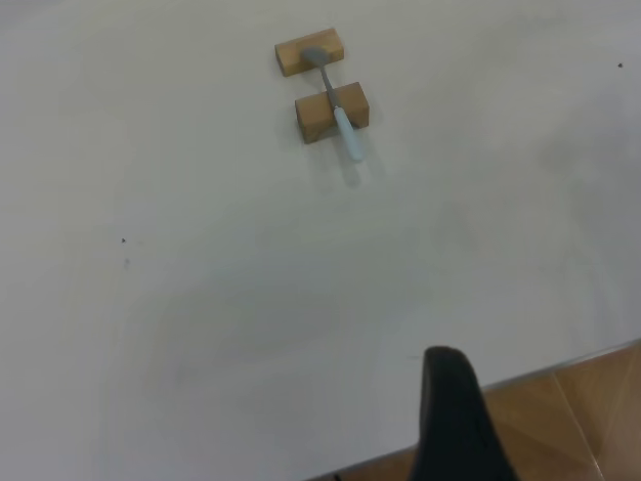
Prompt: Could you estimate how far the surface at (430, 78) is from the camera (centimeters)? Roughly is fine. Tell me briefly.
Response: Along the camera's viewing axis, the surface at (430, 78) is 58 centimeters out.

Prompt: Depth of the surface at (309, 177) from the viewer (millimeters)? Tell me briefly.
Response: Measured from the camera, the surface at (309, 177) is 538 millimeters away.

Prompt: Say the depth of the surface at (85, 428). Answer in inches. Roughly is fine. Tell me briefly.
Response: The range from the camera to the surface at (85, 428) is 18 inches.

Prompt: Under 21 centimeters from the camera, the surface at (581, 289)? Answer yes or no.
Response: No.

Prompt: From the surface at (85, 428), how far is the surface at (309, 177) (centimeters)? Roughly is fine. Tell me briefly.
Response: The straight-line distance between the surface at (85, 428) and the surface at (309, 177) is 26 centimeters.

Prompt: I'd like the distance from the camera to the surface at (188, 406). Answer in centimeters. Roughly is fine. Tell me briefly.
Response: The surface at (188, 406) lies at roughly 46 centimeters from the camera.

